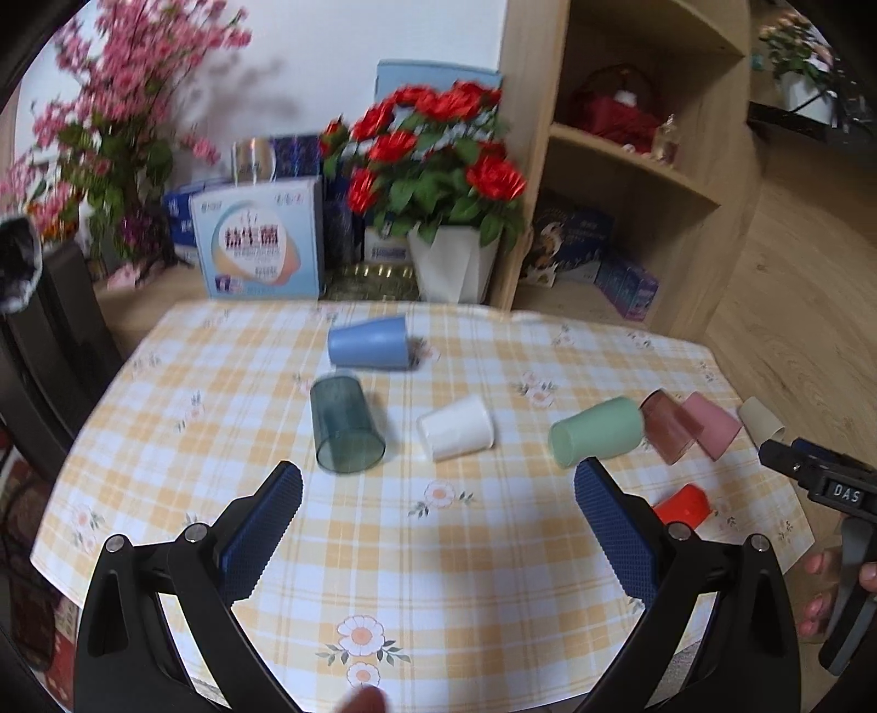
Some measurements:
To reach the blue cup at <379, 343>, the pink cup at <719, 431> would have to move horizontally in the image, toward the left.
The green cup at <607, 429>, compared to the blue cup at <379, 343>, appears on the right side in the image.
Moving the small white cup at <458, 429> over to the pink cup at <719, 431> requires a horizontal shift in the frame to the right.
